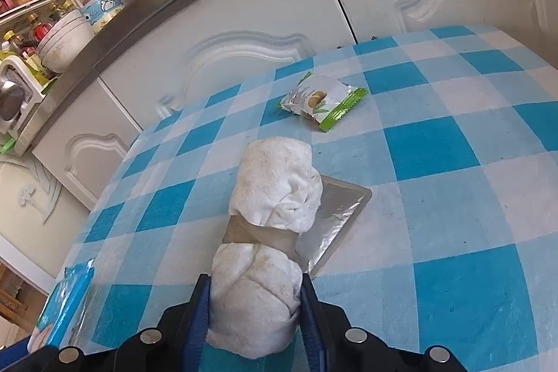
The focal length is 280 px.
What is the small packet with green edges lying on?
It is lying on a table covered with a checked cloth.
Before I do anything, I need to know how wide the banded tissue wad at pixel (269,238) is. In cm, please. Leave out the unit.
3.5
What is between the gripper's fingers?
A white, cloth-like bundle with a tan band around its middle is between the fingers.
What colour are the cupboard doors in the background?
The cupboard doors are white.
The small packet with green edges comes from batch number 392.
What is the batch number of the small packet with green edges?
Its batch number is 392.
